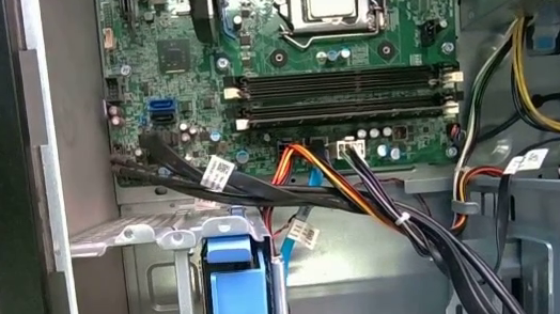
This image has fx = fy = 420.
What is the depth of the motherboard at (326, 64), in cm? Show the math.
Actual span: about 24.0 cm
Edges: (103, 64), (456, 64)
Span in pixels = 456 - 103 = 353 px
Depth = focal length * actual span / span in pixels = 420 * 24.0 / 353 = 28.6 cm
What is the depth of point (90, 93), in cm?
26.2
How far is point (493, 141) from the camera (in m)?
0.309
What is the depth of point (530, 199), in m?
0.230
